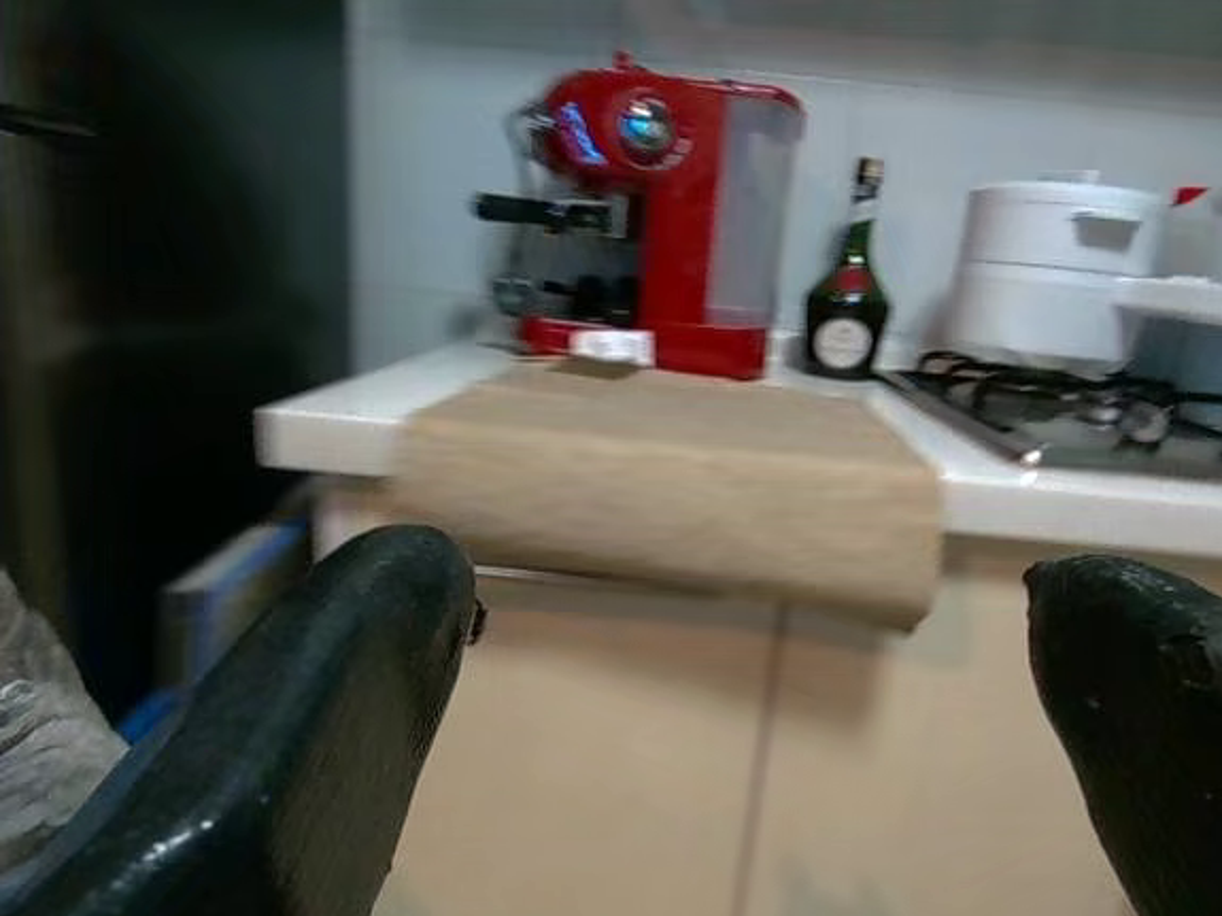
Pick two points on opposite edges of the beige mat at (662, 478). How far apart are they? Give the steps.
Physical span ~ 32.2 cm
Edges: (396, 436), (942, 523)
Apparent span = sqrt((942 - 396)**2 + (523 - 436)**2) = 553 px
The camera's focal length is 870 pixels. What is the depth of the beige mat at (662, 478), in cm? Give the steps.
Distance = focal length * physical span / apparent span = 870 * 32.2 / 553 = 50.7 cm
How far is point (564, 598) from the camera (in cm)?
52.5
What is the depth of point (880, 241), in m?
1.021
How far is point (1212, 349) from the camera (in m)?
0.890
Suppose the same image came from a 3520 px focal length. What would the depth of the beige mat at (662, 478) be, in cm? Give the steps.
Distance = focal length * physical span / apparent span = 3520 * 32.2 / 553 = 205.0 cm
